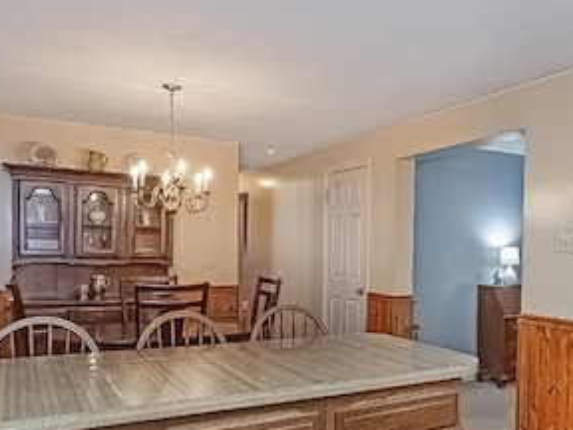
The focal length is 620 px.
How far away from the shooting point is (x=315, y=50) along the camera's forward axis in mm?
3362

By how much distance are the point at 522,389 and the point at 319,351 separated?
1.96m

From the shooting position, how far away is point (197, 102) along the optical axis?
15.3 ft

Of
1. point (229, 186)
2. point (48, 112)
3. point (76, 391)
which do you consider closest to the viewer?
point (76, 391)

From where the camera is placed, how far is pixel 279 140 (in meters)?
6.05

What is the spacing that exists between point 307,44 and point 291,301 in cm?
418

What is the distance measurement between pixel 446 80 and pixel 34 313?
3.39m

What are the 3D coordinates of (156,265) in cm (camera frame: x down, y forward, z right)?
(47, 563, -112)

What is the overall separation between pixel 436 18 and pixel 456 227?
3.88 m

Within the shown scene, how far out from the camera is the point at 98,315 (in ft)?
16.5

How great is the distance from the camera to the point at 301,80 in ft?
12.9

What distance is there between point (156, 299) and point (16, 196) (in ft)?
6.78

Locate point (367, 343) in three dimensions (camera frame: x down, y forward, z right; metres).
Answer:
(0.53, 2.51, 0.34)

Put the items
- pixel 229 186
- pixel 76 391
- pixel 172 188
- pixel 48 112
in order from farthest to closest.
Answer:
pixel 229 186 → pixel 48 112 → pixel 172 188 → pixel 76 391

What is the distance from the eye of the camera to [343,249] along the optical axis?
233 inches

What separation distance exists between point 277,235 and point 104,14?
483 cm

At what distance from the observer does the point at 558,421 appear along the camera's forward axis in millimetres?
3393

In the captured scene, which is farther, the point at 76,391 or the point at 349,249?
the point at 349,249

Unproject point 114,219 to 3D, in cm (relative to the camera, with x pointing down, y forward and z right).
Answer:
(6, 542, -141)

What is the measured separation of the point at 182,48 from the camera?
3.43m

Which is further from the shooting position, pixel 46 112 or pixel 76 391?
pixel 46 112

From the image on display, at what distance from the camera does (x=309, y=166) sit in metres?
6.74

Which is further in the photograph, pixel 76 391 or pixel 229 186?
pixel 229 186
